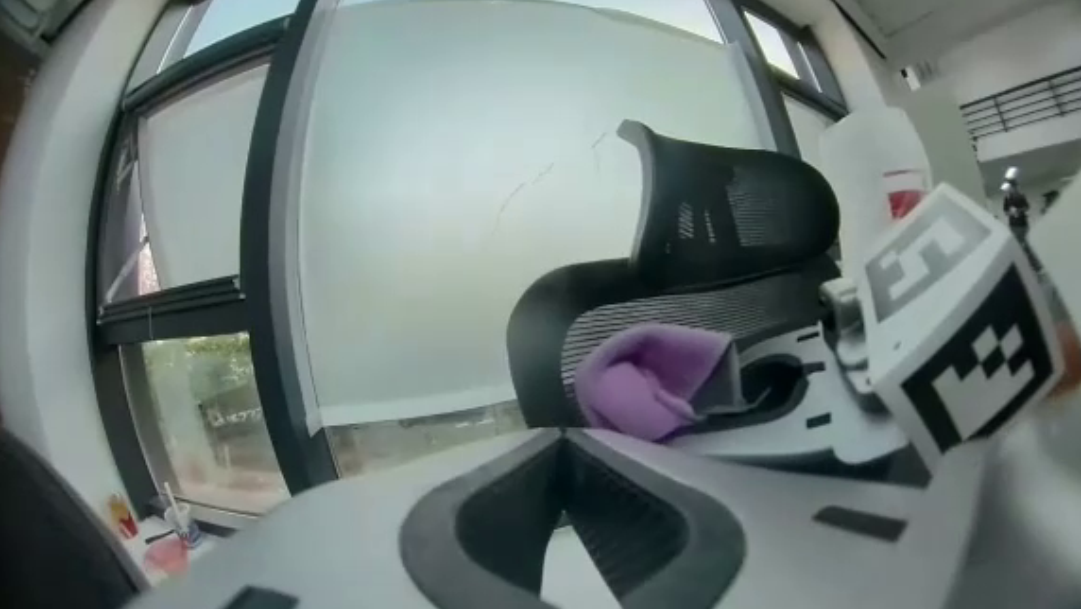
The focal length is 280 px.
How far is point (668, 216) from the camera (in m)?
0.196
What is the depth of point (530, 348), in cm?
19.0
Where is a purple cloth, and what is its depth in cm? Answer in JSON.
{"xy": [635, 386], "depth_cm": 17.0}
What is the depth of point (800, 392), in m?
0.121
